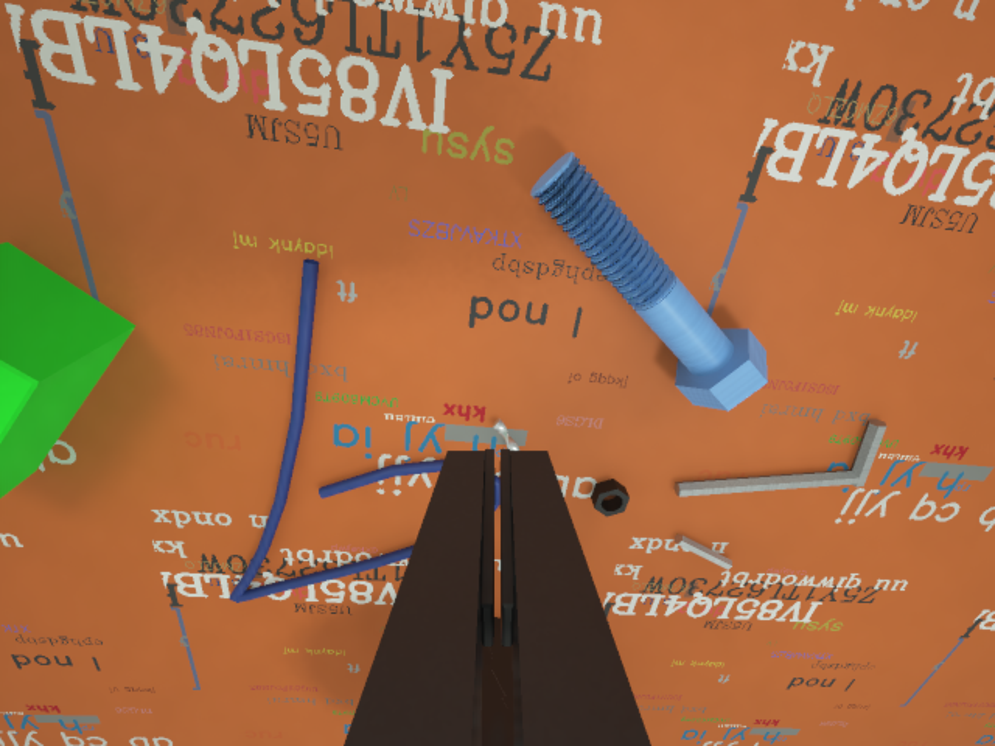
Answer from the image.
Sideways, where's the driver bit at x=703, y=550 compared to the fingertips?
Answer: right by 9.1 centimeters
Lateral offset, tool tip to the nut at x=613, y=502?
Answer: right by 4.8 centimeters
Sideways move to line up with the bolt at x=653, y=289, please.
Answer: right by 4.5 centimeters
